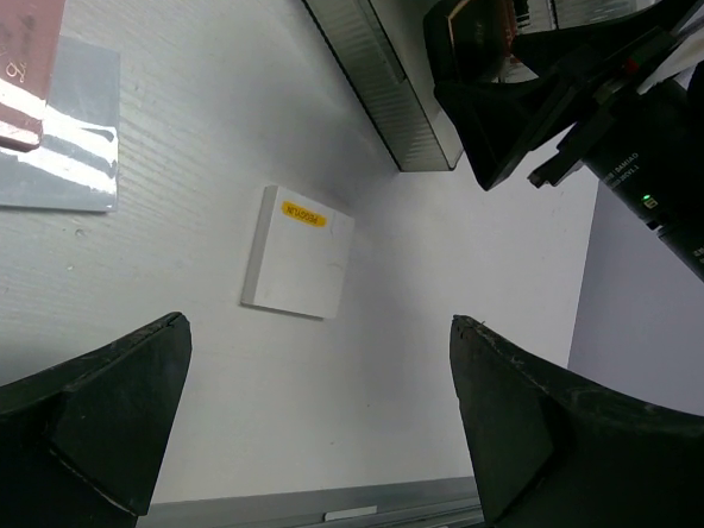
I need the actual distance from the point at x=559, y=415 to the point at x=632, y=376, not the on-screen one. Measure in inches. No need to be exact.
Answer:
33 inches.
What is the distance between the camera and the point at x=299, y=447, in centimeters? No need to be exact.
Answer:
34 centimeters.
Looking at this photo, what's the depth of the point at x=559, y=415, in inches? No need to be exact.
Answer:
3 inches.
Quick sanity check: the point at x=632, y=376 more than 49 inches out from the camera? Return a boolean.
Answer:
False
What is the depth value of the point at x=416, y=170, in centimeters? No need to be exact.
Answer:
38 centimeters.
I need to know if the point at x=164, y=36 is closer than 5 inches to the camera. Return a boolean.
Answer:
False
